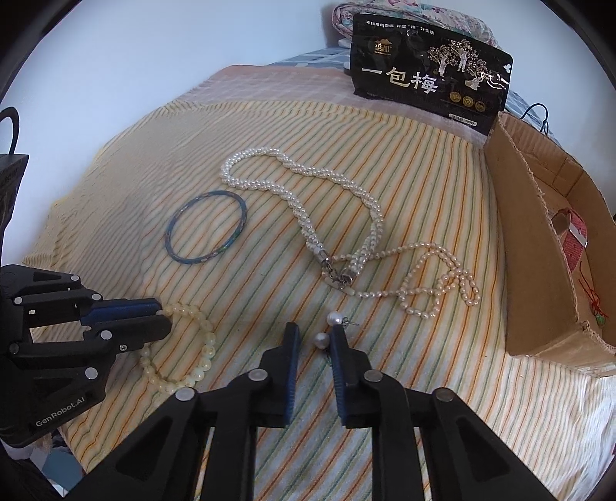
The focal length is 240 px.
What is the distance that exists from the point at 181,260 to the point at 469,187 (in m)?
0.249

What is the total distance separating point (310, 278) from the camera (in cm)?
14.0

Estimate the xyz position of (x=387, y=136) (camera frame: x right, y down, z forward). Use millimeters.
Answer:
(81, -141, 214)

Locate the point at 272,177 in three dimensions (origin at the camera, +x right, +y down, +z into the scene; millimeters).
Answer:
(-32, -77, 187)

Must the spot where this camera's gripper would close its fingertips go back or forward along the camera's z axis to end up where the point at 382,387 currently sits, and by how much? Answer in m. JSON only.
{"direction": "back", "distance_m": 0.058}

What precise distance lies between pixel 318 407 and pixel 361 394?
0.142 feet

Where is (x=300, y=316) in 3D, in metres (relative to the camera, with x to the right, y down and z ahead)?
(-0.006, 0.026, 0.129)

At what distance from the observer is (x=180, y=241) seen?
0.162 metres

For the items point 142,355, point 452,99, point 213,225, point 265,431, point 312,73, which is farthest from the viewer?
point 312,73

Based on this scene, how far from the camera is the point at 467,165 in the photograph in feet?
0.620

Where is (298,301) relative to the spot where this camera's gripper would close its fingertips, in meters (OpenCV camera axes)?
(-0.008, -0.018, 0.003)

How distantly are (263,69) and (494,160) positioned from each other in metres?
0.536

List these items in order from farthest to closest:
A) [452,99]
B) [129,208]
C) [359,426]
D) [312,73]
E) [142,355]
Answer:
[312,73]
[452,99]
[129,208]
[142,355]
[359,426]

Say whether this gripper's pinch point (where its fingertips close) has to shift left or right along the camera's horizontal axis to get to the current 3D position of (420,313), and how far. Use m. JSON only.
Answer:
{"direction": "right", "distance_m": 0.061}

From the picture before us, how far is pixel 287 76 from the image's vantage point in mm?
365

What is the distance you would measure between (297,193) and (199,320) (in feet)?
0.377

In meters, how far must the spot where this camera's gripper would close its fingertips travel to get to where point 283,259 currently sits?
0.049

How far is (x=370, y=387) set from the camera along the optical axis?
0.237 feet

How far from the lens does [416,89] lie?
241 millimetres

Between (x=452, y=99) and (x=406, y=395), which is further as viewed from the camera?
(x=452, y=99)

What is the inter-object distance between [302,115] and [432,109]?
0.195 metres

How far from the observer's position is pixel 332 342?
0.108 metres

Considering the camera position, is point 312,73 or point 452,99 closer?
point 452,99

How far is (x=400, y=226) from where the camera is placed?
0.154 metres

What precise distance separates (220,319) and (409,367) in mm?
110

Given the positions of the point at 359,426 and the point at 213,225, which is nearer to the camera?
the point at 359,426

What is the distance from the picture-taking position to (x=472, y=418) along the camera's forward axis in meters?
0.050
